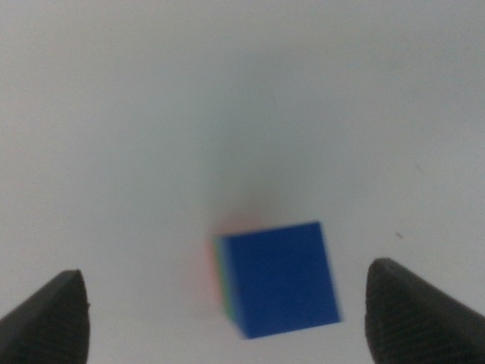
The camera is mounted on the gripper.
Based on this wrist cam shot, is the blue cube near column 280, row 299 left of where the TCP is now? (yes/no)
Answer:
No
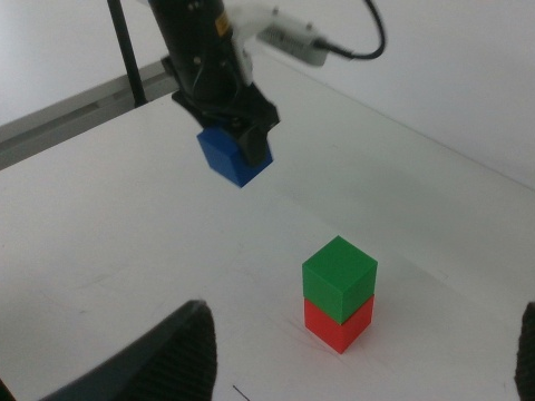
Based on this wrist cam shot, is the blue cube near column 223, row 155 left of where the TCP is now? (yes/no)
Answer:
Yes
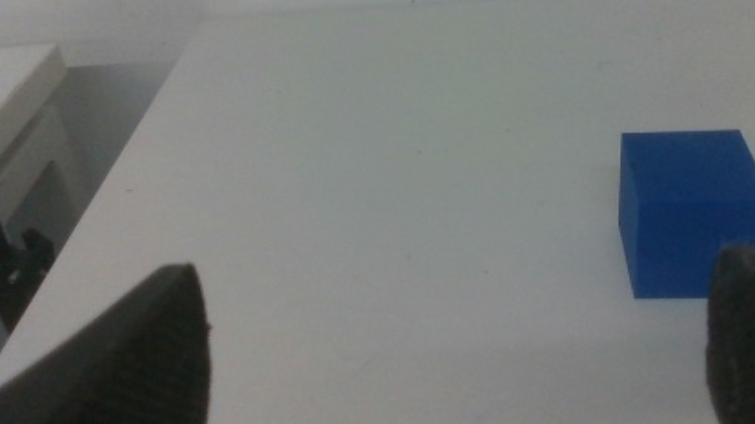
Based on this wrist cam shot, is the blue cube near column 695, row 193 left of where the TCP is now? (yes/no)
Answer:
No
